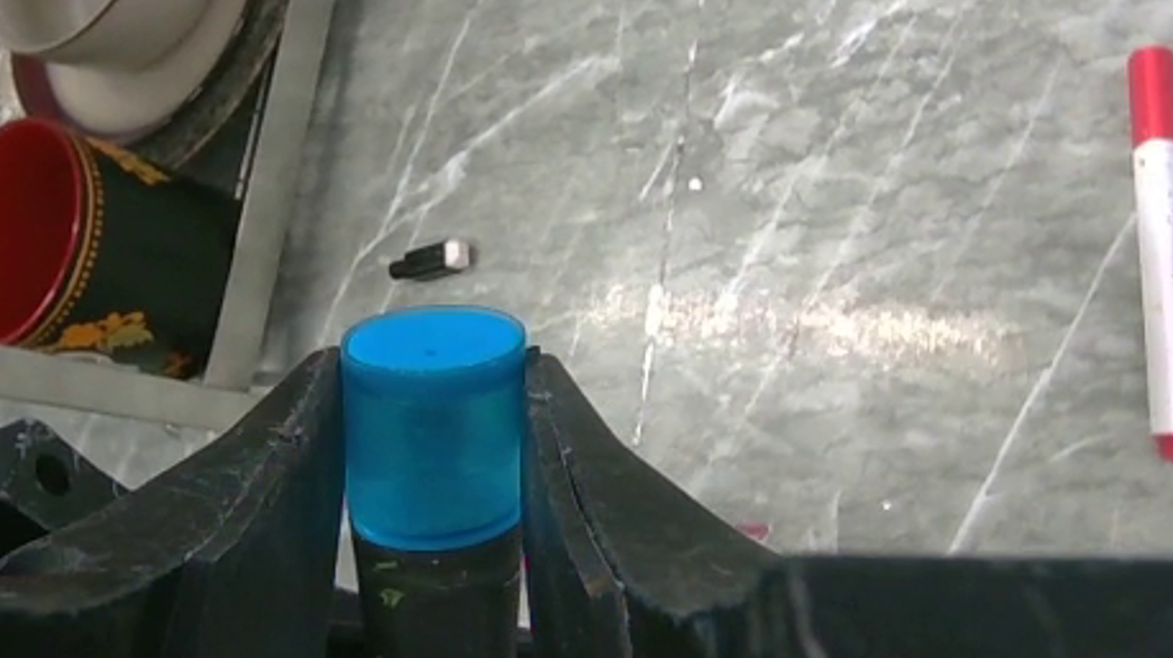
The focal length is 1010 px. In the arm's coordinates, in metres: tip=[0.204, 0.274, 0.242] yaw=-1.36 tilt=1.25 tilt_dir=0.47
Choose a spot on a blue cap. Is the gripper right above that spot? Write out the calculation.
Blue cap: pixel (434, 377)
Going straight down, the gripper lands at: (431, 384)
Error right in the image ≈ 0.010 m
Error up in the image ≈ -0.002 m
Image right, in the arm's axes = (cos(yaw), sin(yaw)) = (cos(-1.36), sin(-1.36)) = (0.209, -0.978)
Image up, in the arm's axes = (-sin(yaw), cos(yaw)) = (0.978, 0.209)
Move = error right × image right + error up × image up = 0.010 × (0.209, -0.978) + (-0.002) × (0.978, 0.209) = (0.000, -0.010) m
New position = tip + move = (0.204, 0.274) + (0.000, -0.010) = (0.204, 0.264) m
Length of the move = √(0.000² + (-0.010)²) = 0.010 m
Lined up (within 0.02 m)? 0.010 < 0.02, so yes
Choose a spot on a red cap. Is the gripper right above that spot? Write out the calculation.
Red cap: pixel (1156, 72)
Going straight down, the gripper lands at: (431, 384)
Error right in the image ≈ 0.090 m
Error up in the image ≈ 0.114 m
Image right, in the arm's axes = (cos(yaw), sin(yaw)) = (cos(-1.36), sin(-1.36)) = (0.209, -0.978)
Image up, in the arm's axes = (-sin(yaw), cos(yaw)) = (0.978, 0.209)
Move = error right × image right + error up × image up = 0.090 × (0.209, -0.978) + 0.114 × (0.978, 0.209) = (0.130, -0.064) m
New position = tip + move = (0.204, 0.274) + (0.130, -0.064) = (0.334, 0.210) m
Length of the move = √(0.130² + (-0.064)²) = 0.145 m
Lined up (within 0.02 m)? 0.145 ≥ 0.02, so no
